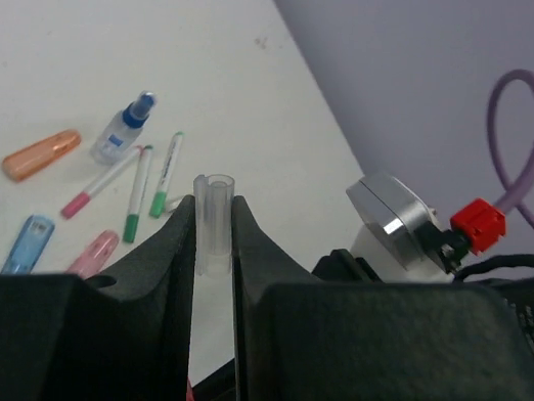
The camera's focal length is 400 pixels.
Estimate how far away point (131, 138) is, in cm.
41.2
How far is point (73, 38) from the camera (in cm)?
50.4
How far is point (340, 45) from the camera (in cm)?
76.8
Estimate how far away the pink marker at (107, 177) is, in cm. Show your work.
Physical size ≈ 12.1 cm
Edge pixels: (64, 215), (141, 147)
Size in the image = √((141 - 64)² + (215 - 147)²) = 103 px
Depth = focal length · physical size / size in the image = 400 · 12.1 / 103 = 47.0 cm
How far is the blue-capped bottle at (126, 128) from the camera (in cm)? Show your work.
Physical size ≈ 2.8 cm
Edge pixels: (114, 118), (136, 136)
Size in the image = √((136 - 114)² + (136 - 118)²) = 28 px
Depth = focal length · physical size / size in the image = 400 · 2.8 / 28 = 40.0 cm
